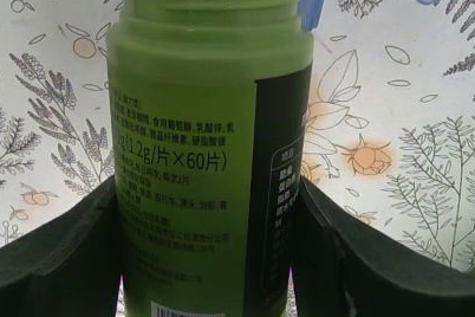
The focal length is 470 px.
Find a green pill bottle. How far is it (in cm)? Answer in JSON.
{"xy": [210, 49], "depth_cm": 9.0}
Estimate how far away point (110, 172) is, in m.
0.23
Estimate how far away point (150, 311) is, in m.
0.12
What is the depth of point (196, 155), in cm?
9.7
